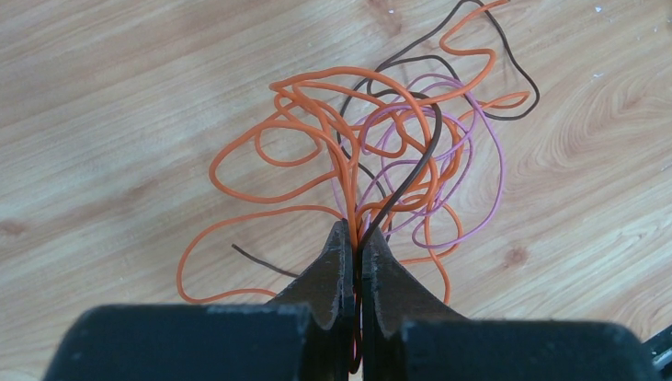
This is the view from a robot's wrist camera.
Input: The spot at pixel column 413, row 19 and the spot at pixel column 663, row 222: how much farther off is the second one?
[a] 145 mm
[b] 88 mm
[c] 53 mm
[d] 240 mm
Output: [c]
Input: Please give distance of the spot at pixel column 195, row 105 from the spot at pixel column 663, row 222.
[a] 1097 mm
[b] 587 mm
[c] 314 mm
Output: [c]
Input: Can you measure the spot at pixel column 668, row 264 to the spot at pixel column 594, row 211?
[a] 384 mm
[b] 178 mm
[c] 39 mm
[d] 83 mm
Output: [d]
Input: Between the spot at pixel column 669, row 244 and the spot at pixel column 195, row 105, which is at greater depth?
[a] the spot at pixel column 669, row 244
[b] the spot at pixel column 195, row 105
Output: [a]
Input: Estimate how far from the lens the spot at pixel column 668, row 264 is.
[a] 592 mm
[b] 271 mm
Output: [b]
